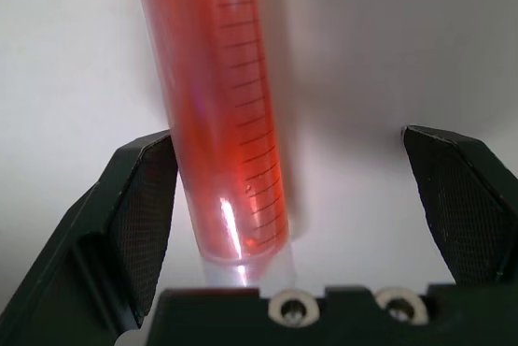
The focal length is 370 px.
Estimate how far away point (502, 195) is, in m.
0.065
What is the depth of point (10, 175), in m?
0.124
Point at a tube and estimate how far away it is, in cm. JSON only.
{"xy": [214, 77], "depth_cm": 7.9}
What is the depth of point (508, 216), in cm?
6.2
